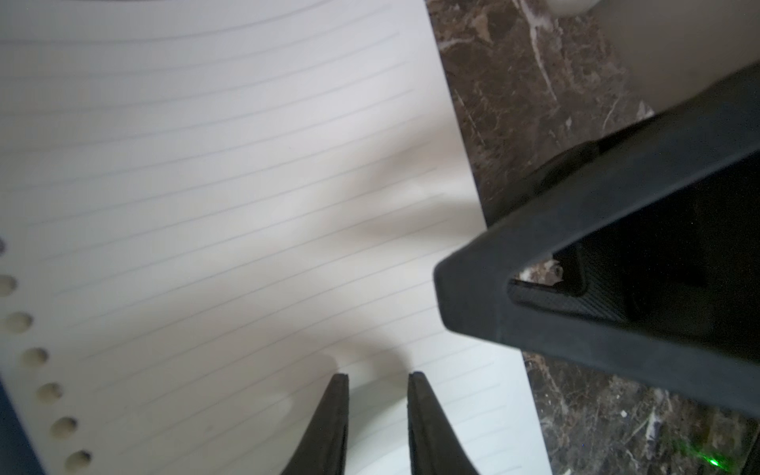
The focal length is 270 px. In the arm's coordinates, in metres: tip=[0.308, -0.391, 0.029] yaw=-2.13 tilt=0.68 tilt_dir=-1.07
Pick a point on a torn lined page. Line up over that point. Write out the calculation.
Torn lined page: at (238, 203)
Going straight down, the gripper lands at: (368, 376)
Error right in the picture ≈ -0.048 m
Error up in the picture ≈ 0.061 m
Picture right, in the arm's axes = (cos(yaw), sin(yaw)) = (cos(-2.13), sin(-2.13)) = (-0.531, -0.848)
Picture up, in the arm's axes = (-sin(yaw), cos(yaw)) = (0.848, -0.531)
Move = error right × picture right + error up × picture up = -0.048 × (-0.531, -0.848) + 0.061 × (0.848, -0.531) = (0.077, 0.008) m
Goal = tip + move = (0.308, -0.391) + (0.077, 0.008) = (0.385, -0.383) m
Length of the move = √(0.077² + 0.008²) = 0.077 m
Already lined up (within 0.02 m)? 0.077 ≥ 0.02, so no
